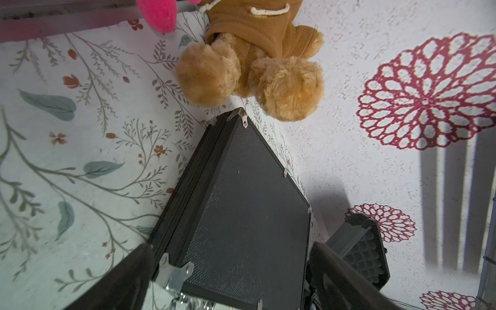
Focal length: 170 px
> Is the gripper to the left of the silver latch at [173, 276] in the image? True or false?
false
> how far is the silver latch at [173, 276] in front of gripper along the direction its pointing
about 18 mm
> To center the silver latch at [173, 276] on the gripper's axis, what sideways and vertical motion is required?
left: 49 mm and down: 52 mm
